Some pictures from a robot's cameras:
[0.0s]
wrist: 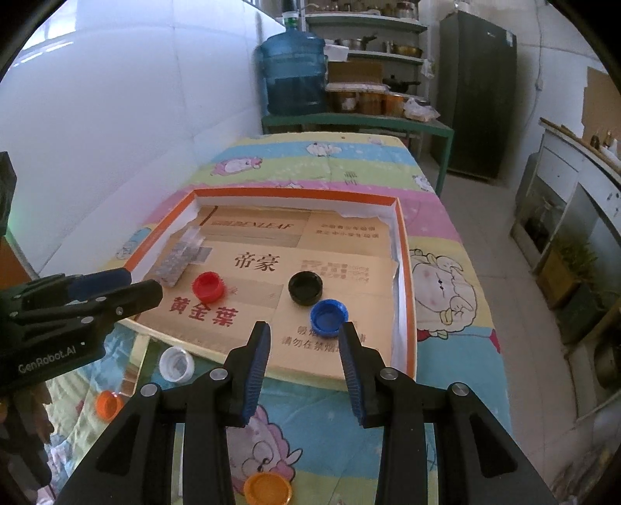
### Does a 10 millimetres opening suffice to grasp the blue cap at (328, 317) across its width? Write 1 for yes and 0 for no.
0

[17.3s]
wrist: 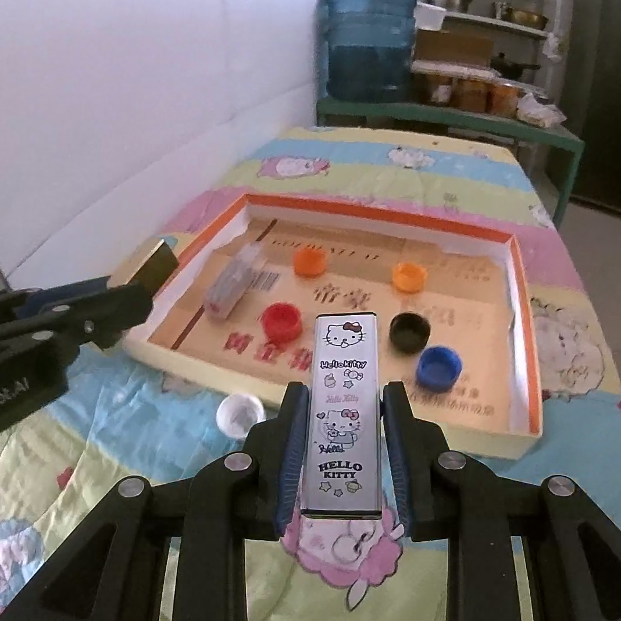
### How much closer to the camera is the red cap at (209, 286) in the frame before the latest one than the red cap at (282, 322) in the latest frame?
48 millimetres.

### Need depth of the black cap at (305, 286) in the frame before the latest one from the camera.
210 millimetres.

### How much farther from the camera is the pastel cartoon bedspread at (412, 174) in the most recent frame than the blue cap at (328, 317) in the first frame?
334 millimetres.

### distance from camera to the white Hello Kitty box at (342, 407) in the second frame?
116 millimetres.

